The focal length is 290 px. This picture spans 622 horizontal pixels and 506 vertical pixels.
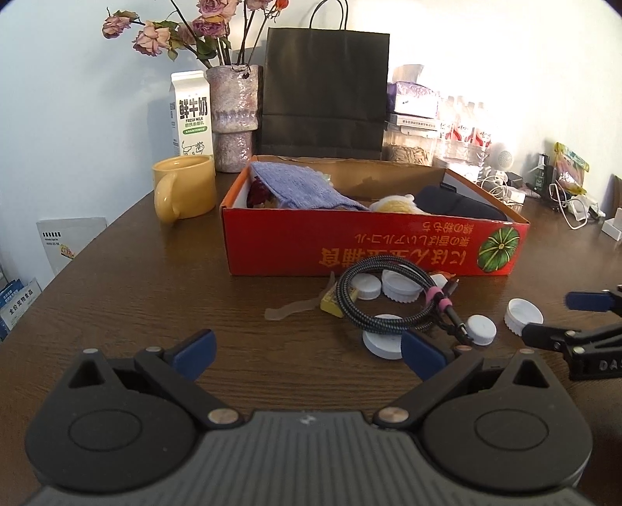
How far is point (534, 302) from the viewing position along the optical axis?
0.255 meters

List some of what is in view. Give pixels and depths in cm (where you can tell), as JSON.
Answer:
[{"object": "yellow mug", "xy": [185, 187], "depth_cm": 36.9}, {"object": "milk carton", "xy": [191, 113], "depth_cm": 48.7}, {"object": "purple cloth", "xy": [306, 190], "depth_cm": 30.3}, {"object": "coiled braided cable", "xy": [393, 303]}, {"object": "red cardboard box", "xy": [373, 250], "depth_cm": 26.8}, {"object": "black paper bag", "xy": [326, 93], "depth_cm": 52.7}]

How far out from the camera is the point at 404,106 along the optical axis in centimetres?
50.6

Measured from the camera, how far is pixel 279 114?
550 millimetres

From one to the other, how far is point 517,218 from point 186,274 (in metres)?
0.379

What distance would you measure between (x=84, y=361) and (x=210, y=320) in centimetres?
16.0

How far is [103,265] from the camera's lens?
0.286 meters

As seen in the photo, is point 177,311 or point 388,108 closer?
point 177,311

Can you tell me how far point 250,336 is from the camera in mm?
216

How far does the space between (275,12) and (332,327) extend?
0.494 m

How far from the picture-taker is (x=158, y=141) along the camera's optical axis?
0.669 metres

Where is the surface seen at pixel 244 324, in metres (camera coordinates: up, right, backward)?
(-0.052, -0.052, -0.226)

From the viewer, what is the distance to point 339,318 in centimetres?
23.5

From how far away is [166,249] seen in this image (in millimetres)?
323

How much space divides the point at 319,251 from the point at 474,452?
23.2cm

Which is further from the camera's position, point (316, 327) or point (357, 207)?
point (357, 207)

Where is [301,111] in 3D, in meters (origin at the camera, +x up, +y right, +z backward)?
(0.307, -0.014, -0.548)

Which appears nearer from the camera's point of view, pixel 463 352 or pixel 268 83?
pixel 463 352
